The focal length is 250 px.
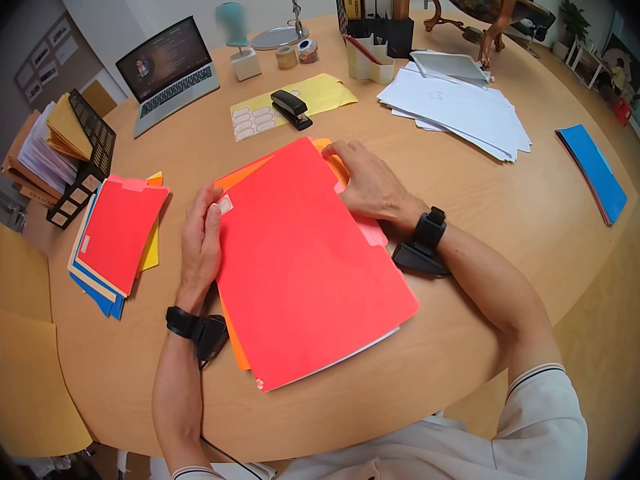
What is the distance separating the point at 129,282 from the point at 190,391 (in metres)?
0.234

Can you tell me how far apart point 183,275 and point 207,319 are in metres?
0.069

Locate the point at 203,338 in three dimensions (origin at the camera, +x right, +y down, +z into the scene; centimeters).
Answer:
(-16.4, 14.0, 30.0)

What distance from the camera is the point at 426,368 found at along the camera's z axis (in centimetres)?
27.6

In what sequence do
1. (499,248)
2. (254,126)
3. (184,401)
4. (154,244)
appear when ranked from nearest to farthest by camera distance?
(184,401) → (499,248) → (154,244) → (254,126)

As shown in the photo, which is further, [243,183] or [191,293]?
[243,183]

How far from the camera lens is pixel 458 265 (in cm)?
28.1

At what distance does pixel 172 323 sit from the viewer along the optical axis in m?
0.277

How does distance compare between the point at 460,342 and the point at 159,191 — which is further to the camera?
the point at 159,191

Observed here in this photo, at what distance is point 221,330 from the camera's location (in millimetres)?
305

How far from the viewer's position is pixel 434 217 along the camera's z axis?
0.939 feet

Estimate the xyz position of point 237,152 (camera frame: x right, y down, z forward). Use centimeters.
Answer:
(-16.3, -17.3, 44.8)

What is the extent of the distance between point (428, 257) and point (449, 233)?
0.145 feet

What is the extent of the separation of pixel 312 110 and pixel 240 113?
0.544 feet

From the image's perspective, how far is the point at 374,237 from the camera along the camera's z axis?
332 millimetres

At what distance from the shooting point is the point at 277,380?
26.5 centimetres

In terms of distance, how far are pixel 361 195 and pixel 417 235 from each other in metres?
0.090

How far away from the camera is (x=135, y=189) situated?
1.445 feet

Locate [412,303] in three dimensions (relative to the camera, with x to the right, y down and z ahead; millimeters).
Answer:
(112, 77, 277)

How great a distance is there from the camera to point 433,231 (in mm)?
283

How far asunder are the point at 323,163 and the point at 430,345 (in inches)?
11.55

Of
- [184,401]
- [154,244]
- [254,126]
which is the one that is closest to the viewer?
[184,401]
